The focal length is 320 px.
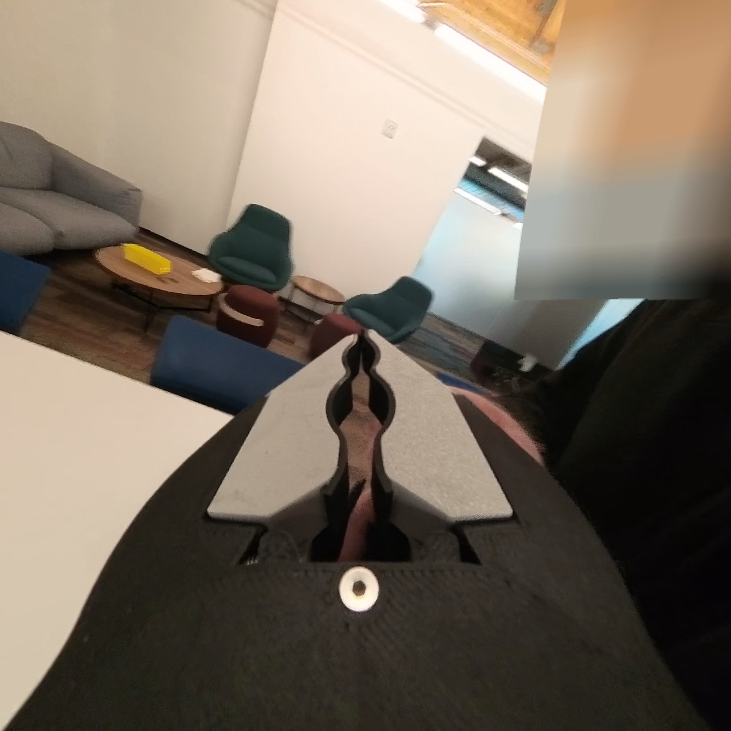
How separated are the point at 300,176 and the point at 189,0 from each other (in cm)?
175.7

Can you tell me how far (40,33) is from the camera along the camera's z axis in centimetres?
255.8

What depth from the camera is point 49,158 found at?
2640 millimetres

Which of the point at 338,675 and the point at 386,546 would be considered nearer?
the point at 338,675

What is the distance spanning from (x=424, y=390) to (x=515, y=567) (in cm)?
5.1

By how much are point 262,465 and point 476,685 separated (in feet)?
0.17

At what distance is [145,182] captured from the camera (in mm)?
3632

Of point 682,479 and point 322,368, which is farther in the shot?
point 682,479

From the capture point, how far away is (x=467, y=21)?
277.1 centimetres

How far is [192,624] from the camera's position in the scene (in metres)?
0.04

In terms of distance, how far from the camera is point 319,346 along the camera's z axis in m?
2.76

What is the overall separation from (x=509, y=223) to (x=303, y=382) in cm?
405.3

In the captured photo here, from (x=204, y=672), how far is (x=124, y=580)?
0.078 ft

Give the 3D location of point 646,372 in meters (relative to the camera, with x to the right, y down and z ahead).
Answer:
(0.239, 0.007, 0.274)

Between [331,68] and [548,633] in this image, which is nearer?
[548,633]

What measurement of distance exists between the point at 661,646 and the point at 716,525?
3.38 inches

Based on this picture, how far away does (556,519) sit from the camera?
63 millimetres

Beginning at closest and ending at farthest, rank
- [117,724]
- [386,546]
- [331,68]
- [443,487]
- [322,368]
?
[117,724], [443,487], [322,368], [386,546], [331,68]

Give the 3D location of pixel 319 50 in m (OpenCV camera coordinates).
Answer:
(-0.431, -2.852, 2.909)

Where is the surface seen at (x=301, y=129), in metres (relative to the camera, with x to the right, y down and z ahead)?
(-0.640, -2.327, 3.154)

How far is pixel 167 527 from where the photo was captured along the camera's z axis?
0.06 m

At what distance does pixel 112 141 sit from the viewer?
347.5 centimetres

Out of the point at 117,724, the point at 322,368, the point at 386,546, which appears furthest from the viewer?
the point at 386,546
